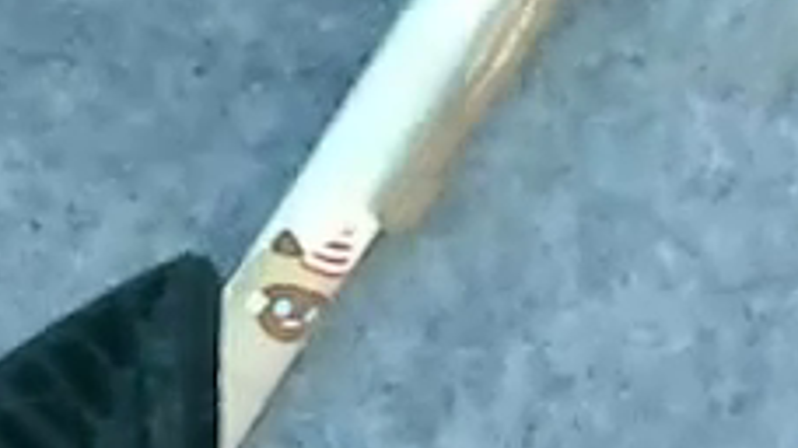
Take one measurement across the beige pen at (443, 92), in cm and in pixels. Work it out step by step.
True span ~ 1.4 cm
Edge pixels: (376, 49), (482, 117)
Apparent span = sqrt((482 - 376)**2 + (117 - 49)**2) = 126 px
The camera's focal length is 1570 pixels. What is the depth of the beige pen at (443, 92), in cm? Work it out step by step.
Distance = focal length * true span / apparent span = 1570 * 1.4 / 126 = 17.4 cm
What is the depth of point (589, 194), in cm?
18.0
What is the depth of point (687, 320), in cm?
18.3
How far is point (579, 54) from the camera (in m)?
0.176
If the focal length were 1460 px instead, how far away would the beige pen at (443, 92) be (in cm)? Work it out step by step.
Distance = focal length * true span / apparent span = 1460 * 1.4 / 126 = 16.2 cm
